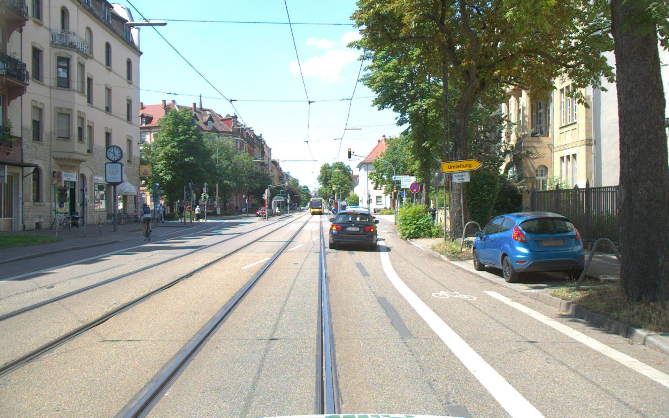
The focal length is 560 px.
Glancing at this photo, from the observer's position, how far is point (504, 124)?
4030 cm

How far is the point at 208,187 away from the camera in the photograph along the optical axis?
76.3 meters

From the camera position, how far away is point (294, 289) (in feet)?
34.2

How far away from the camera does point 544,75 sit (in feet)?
69.6

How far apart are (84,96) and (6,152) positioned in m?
10.1

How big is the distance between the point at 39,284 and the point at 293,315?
21.4ft

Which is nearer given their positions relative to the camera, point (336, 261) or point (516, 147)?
point (336, 261)

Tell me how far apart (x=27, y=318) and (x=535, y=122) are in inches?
1454

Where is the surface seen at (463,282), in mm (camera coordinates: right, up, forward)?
(2698, -1604, 12276)

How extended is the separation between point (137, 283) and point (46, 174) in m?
27.7

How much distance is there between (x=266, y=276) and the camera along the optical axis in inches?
489

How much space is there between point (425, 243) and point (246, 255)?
10023 mm

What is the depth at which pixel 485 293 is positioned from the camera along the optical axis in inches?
421

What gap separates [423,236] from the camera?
94.7ft

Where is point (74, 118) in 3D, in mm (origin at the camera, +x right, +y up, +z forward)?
(-17269, 5401, 36511)

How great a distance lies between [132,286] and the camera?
11.0 meters

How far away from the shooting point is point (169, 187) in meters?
72.6

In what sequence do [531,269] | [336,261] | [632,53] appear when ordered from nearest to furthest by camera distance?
[632,53]
[531,269]
[336,261]

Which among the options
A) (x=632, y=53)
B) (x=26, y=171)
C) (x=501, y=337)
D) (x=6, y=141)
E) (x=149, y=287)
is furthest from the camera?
(x=26, y=171)

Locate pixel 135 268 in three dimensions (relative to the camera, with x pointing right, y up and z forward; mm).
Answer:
(-5272, -1536, 14516)

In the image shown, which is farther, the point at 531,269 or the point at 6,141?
the point at 6,141

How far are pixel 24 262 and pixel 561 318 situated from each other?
50.5ft

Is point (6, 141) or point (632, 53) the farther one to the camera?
point (6, 141)
